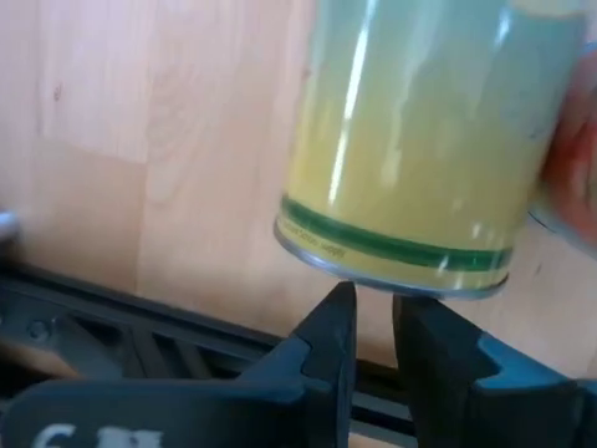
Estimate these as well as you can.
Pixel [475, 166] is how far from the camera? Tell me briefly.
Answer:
The estimated depth of pixel [475, 166] from the camera is 78 mm.
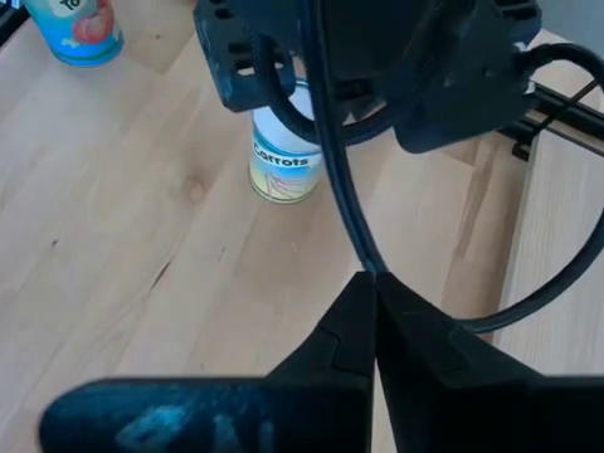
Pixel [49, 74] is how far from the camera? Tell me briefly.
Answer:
The estimated depth of pixel [49, 74] from the camera is 396 mm.
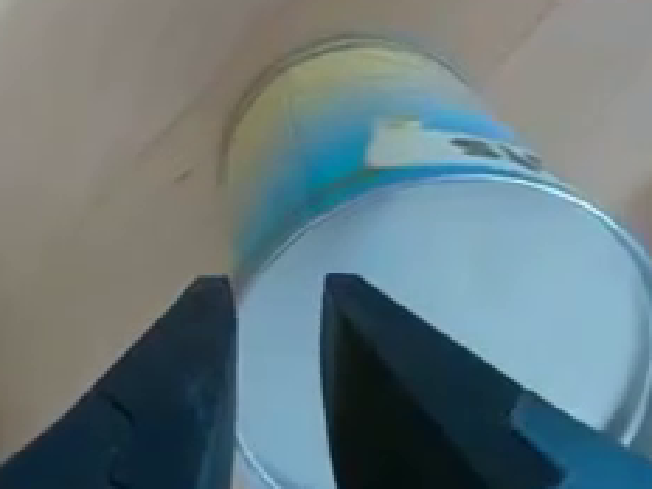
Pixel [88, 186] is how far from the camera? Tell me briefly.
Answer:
The estimated depth of pixel [88, 186] from the camera is 222 mm.
